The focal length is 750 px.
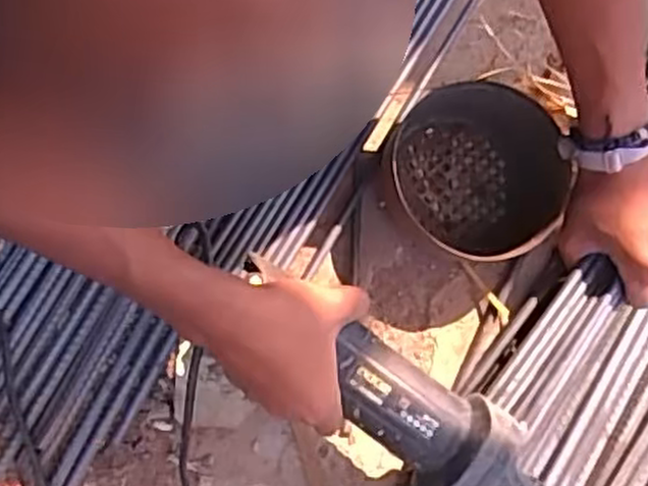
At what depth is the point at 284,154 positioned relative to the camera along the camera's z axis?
61.4cm

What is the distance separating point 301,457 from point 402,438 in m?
0.130

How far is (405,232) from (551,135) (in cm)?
15.3

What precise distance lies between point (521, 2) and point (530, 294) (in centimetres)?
27.0

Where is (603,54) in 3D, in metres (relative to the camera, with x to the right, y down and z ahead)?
(0.183, -0.125, 0.511)

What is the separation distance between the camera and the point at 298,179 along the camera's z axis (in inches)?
24.32

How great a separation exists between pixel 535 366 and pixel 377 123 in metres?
0.231

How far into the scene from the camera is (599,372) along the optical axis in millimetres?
633

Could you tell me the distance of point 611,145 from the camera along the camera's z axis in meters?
0.554

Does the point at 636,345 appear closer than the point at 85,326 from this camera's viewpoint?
No

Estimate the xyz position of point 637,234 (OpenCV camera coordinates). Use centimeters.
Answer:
(22.2, -0.7, 56.3)

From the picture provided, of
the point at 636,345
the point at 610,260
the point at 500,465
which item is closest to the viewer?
the point at 500,465

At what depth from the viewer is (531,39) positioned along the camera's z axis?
69.4 cm

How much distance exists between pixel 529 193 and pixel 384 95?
0.484 ft

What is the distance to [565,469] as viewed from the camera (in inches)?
24.23

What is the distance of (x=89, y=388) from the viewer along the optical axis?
57.7 centimetres

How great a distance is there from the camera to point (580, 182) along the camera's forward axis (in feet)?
1.945

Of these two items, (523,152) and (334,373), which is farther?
(523,152)

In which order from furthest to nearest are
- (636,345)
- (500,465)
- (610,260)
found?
1. (636,345)
2. (610,260)
3. (500,465)

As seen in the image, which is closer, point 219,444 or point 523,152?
point 219,444

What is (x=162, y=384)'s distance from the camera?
1.932 feet

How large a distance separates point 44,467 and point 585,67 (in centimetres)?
48.6

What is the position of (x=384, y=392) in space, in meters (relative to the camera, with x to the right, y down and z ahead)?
(0.038, 0.096, 0.495)
